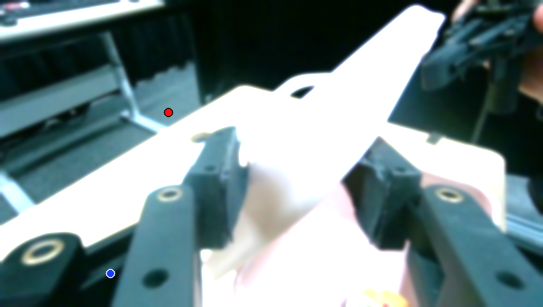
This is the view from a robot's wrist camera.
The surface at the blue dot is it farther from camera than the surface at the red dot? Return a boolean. False
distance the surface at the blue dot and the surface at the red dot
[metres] 1.96
